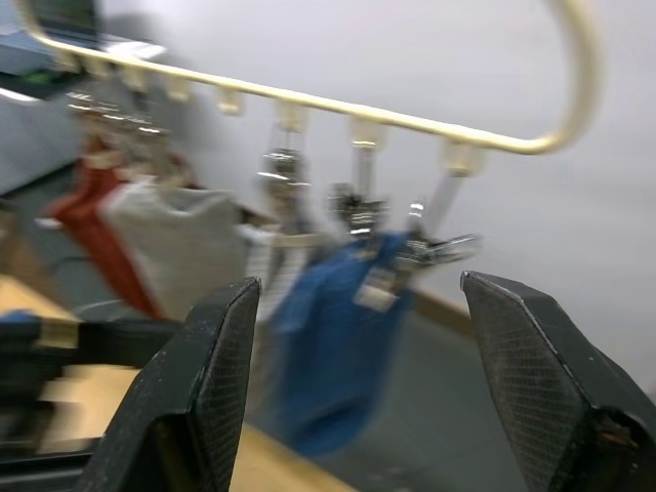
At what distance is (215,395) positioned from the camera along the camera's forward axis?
66 mm

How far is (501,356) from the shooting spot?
8.2cm

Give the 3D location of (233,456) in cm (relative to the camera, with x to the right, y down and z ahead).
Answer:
(-1.8, 4.1, 7.6)

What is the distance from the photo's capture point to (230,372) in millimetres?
73

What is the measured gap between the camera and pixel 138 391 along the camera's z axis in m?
0.064

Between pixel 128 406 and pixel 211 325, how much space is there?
19 millimetres

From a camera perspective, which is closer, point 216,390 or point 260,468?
point 216,390

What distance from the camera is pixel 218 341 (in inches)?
2.76

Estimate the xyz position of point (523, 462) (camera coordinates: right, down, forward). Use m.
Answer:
(0.036, 0.040, 0.072)

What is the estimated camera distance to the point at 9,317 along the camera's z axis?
0.174 metres

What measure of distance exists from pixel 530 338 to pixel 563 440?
0.055 ft

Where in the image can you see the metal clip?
[437,249]

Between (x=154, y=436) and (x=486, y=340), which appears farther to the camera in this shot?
(x=486, y=340)

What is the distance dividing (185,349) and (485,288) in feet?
0.215

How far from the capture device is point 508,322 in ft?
0.259

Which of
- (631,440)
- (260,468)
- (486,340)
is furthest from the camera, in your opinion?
(260,468)

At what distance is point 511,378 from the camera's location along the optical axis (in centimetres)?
7.7

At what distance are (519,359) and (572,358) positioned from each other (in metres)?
0.010
